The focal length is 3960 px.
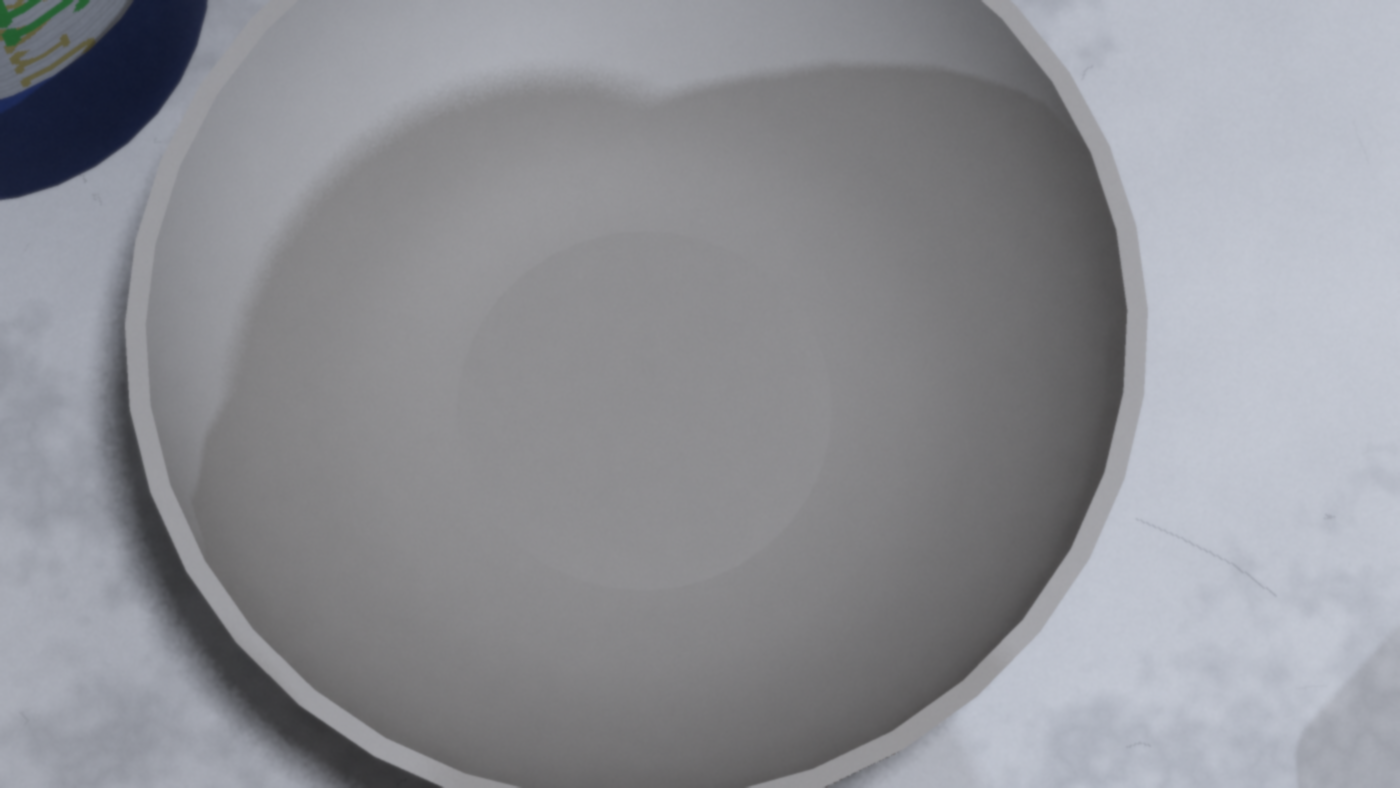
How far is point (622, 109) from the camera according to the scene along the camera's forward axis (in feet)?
2.05

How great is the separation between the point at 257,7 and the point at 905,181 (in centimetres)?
11.1

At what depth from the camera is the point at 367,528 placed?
60.6cm

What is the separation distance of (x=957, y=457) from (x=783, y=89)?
65mm

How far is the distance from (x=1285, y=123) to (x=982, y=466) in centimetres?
8.1

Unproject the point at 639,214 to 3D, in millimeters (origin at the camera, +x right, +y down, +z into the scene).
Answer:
(-10, -28, 626)

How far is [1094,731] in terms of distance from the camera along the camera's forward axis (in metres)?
0.60

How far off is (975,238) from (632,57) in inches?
2.42

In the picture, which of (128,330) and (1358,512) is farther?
(1358,512)

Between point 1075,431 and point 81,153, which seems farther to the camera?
point 81,153

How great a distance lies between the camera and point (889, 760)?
604 mm

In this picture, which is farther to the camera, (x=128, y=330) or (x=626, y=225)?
(x=626, y=225)

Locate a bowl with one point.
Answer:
[636,373]

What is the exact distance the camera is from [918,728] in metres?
0.56

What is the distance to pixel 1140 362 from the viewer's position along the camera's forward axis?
57.1 centimetres

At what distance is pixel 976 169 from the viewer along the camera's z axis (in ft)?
2.00

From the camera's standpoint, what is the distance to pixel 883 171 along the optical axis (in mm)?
618

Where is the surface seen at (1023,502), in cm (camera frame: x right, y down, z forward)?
(4.8, 1.6, 59.2)
